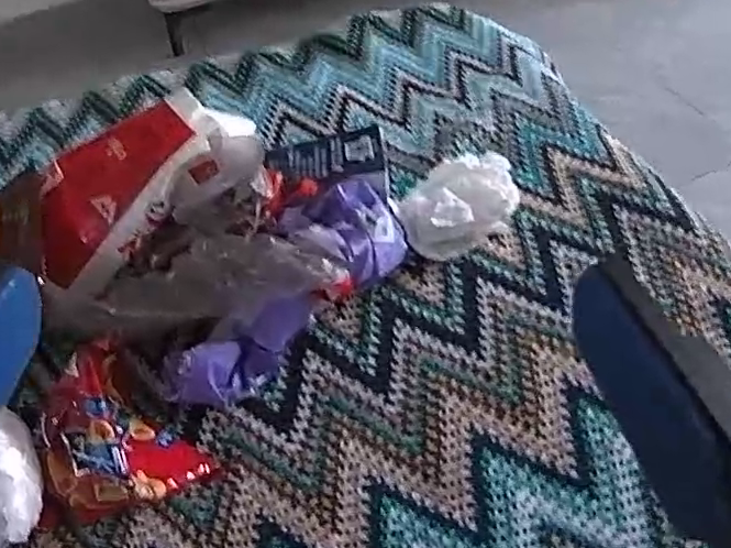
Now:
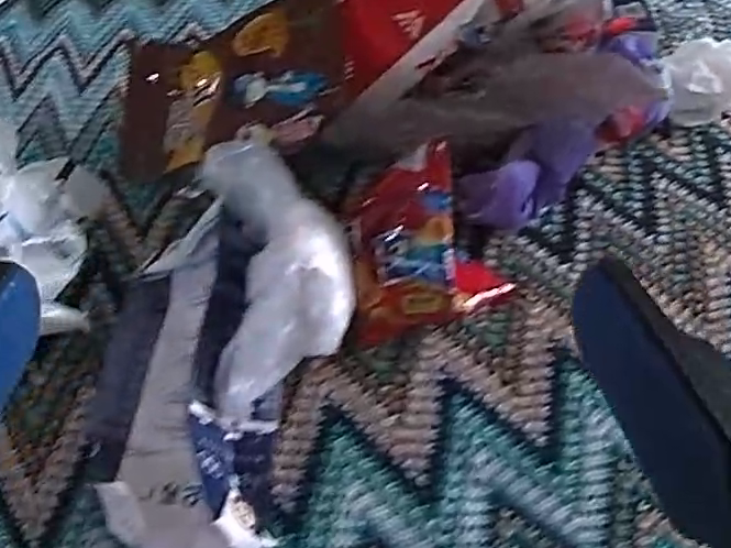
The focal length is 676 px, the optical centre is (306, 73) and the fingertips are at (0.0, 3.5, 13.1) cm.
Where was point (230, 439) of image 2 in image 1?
out of view
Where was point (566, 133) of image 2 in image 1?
[271, 304]
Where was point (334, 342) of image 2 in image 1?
[24, 530]
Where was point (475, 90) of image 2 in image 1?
[168, 271]
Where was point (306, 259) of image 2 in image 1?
out of view
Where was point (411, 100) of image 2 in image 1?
[122, 281]
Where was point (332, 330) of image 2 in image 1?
[18, 522]
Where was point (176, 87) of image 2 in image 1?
out of view
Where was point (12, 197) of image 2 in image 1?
out of view
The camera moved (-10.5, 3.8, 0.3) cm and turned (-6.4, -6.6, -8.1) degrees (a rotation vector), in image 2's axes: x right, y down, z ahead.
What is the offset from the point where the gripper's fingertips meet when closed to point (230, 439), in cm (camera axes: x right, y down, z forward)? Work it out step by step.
In image 1: out of view, so can't triangulate
Depth by eye ≈ 19.2 cm
Right of the camera ≈ -2.4 cm
Down from the camera ≈ 11.6 cm
From the fingertips = (right, down, depth) - fingertips = (-2.4, 11.6, 19.2) - (0.0, 3.5, 13.1) = (-2.4, 8.1, 6.1) cm
Between the fingers? no
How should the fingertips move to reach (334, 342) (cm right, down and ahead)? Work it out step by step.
In image 1: (24, 530)
Lens distortion: too large to triangulate
Depth by eye ≈ 20.5 cm
Right of the camera ≈ 0.9 cm
Down from the camera ≈ 8.6 cm
From the fingertips = (right, down, depth) - fingertips = (0.9, 8.6, 20.5) - (0.0, 3.5, 13.1) = (0.9, 5.1, 7.4) cm
Between the fingers? no
